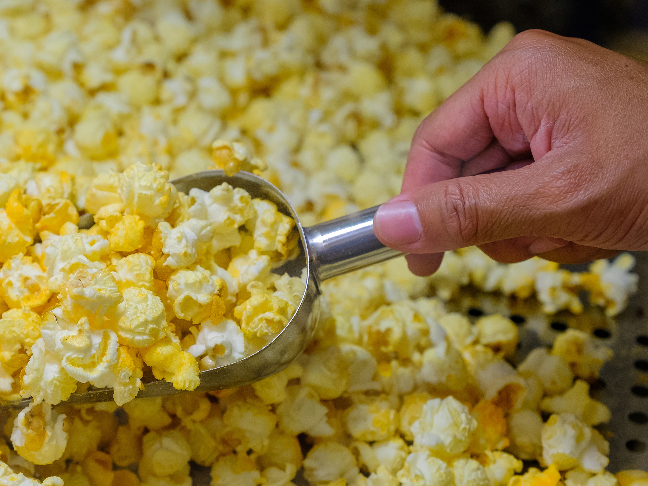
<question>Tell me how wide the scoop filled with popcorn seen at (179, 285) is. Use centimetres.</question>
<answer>The scoop filled with popcorn seen at (179, 285) has a width of 8.9 centimetres.</answer>
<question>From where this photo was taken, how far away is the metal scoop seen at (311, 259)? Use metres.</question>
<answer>In this image, the depth of the metal scoop seen at (311, 259) is roughly 0.445 metres.</answer>
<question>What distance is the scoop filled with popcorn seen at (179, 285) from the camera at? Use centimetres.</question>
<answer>The scoop filled with popcorn seen at (179, 285) lies at roughly 41.9 centimetres from the camera.</answer>
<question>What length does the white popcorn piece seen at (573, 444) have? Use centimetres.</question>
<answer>At its longest, the white popcorn piece seen at (573, 444) measures roughly 3.1 centimetres.</answer>
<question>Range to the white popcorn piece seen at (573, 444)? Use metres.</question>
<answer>Seen from the camera, the white popcorn piece seen at (573, 444) lies at a depth of 0.458 metres.</answer>
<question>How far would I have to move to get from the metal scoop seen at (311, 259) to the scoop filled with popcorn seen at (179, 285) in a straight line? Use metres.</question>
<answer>The segment joining the metal scoop seen at (311, 259) and the scoop filled with popcorn seen at (179, 285) has a length of 0.060 metres.</answer>
